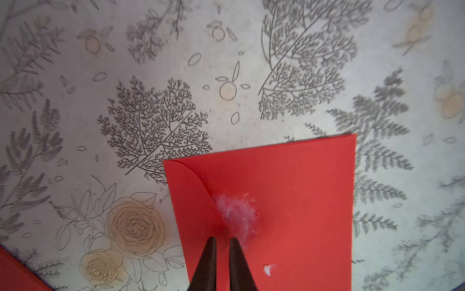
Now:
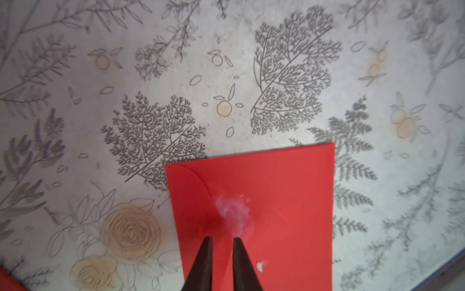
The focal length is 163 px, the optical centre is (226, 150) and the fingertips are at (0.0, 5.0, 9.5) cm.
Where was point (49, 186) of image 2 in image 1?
[51, 180]
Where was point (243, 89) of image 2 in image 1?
[250, 66]
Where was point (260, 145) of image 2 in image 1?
[270, 132]
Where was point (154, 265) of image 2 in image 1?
[159, 260]
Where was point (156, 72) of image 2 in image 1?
[150, 53]
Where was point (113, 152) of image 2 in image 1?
[111, 143]
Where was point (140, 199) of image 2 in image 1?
[142, 193]
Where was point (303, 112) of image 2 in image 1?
[321, 92]
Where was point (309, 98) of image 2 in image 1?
[329, 74]
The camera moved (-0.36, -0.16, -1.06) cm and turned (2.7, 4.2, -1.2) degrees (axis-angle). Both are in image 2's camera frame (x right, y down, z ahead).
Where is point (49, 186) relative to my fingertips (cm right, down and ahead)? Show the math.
Same point in image 1: (51, 180)
Lens distortion: small
Without the rotation = (51, 180) rotated by (-2.7, -4.2, 1.2) degrees = (20, 187)
Shift in x = 20 - 49 = -29 px
Pixels from centre = 20 - 226 = -206 px
Depth = (focal length · move right - pixels from centre · move ahead) / shift = (163 · (-0.36) - (-206) · (-1.06)) / (-29) = (-58.68 - 218.36) / (-29) = -277.04 / (-29) = 9.6 cm
Right of the camera ≈ -10.6 cm
Down from the camera ≈ 1.9 cm
Offset = (right, down, depth) - fingertips = (-10.6, 1.9, 9.6) - (0.0, 5.0, 9.5) = (-10.6, -3.1, 0.1) cm
Would the fingertips close on that exact spot? no
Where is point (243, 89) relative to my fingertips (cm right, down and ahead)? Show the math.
Same point in image 1: (250, 66)
Lens distortion: small, but non-square pixels can throw off triangulation
Depth by eye ≈ 9.5 cm
Right of the camera ≈ 1.0 cm
Down from the camera ≈ -3.4 cm
Offset = (right, down, depth) - fingertips = (1.0, -3.4, 9.5) - (0.0, 5.0, 9.5) = (1.0, -8.4, 0.0) cm
Would the fingertips close on that exact spot? no
